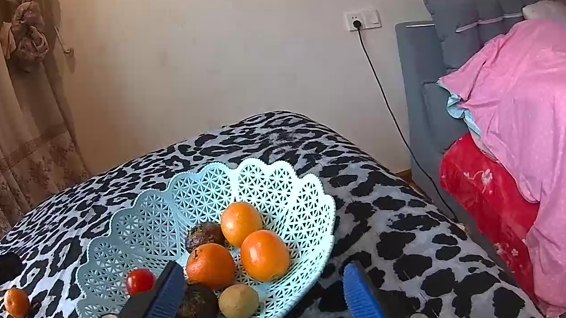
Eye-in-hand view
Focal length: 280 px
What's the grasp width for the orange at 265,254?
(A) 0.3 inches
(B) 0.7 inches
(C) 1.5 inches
C
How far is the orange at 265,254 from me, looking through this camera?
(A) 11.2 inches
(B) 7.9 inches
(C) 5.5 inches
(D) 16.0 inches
B
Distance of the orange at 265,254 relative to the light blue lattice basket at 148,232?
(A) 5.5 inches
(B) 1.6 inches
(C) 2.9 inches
A
